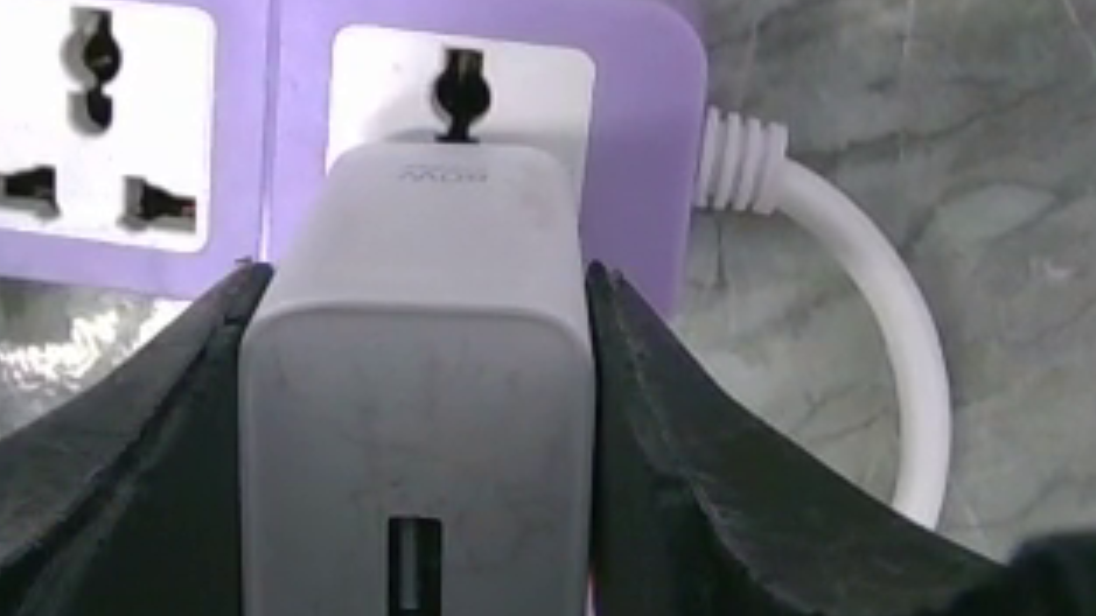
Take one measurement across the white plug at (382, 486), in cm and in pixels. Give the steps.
Physical size ~ 3.0 cm
Endpoints: (243, 486), (590, 486)
Size in pixels = 590 - 243 = 347 px
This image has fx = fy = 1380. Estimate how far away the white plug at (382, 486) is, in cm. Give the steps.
Depth = focal length * physical size / size in pixels = 1380 * 3.0 / 347 = 11.9 cm
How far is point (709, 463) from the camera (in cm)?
9.3
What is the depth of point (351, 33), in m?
0.177
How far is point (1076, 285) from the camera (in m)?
0.203
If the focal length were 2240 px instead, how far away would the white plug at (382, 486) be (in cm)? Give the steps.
Depth = focal length * physical size / size in pixels = 2240 * 3.0 / 347 = 19.4 cm
